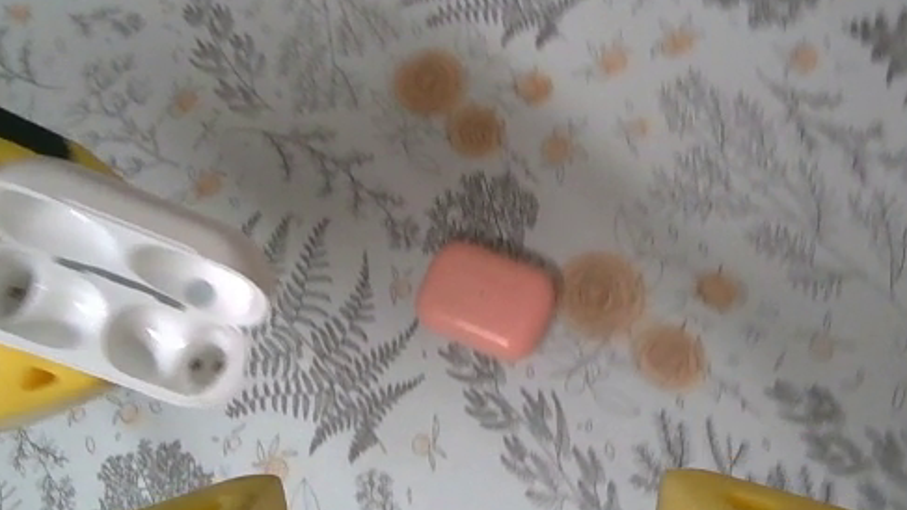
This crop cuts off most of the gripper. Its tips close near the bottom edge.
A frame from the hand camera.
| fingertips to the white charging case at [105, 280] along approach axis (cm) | 6.2 |
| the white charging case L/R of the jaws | left |
